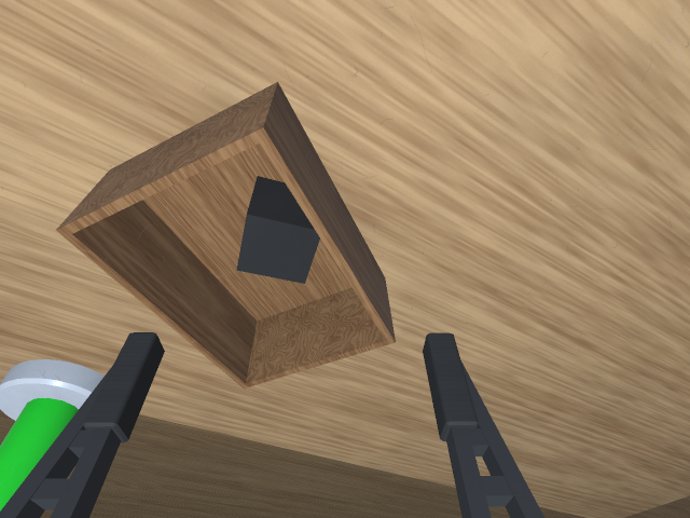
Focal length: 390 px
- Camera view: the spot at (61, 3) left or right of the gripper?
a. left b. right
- a. left
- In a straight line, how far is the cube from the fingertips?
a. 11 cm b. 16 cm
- a. 11 cm
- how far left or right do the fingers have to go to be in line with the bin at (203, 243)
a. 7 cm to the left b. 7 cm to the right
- a. 7 cm to the left
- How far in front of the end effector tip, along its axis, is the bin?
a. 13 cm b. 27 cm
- a. 13 cm
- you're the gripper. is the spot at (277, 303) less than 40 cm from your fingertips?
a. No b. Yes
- b. Yes
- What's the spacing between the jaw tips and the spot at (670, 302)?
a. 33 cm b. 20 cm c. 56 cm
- a. 33 cm
